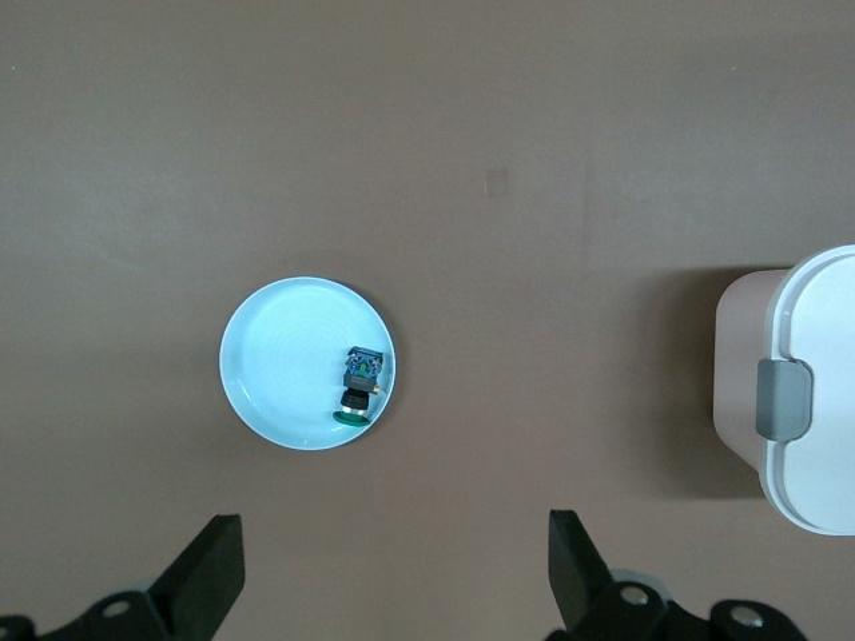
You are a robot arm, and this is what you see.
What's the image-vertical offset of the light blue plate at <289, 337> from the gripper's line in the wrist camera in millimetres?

up by 16 millimeters

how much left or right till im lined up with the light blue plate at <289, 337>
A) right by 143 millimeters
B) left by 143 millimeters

B

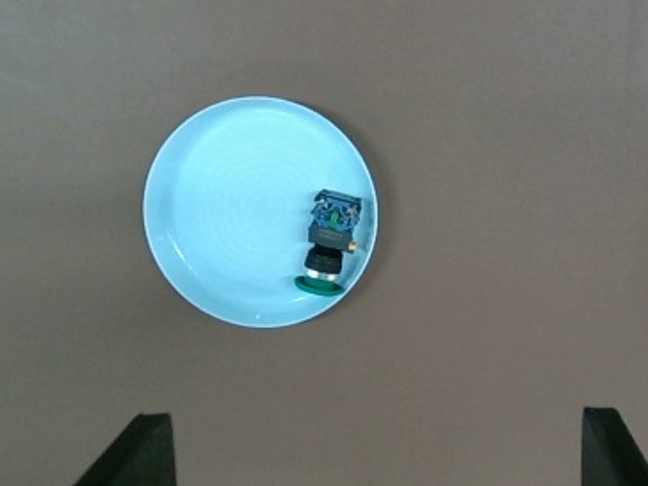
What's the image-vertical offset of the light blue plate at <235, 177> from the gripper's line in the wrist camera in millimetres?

up by 16 millimeters

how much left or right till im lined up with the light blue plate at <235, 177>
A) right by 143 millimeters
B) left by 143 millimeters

B

